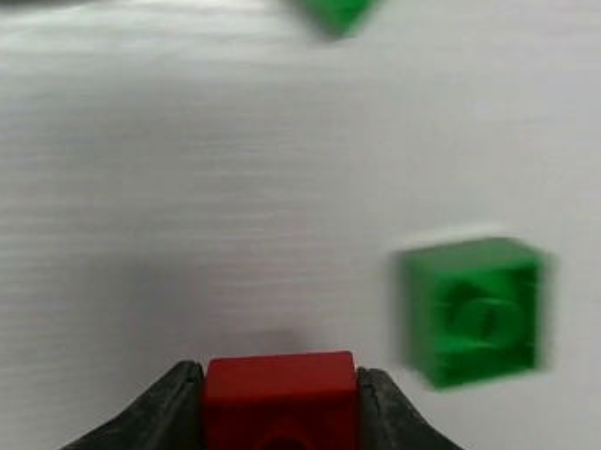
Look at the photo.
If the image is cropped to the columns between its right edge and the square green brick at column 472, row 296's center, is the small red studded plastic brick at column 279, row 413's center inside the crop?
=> No
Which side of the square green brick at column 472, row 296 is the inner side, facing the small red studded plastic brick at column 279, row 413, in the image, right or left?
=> Left
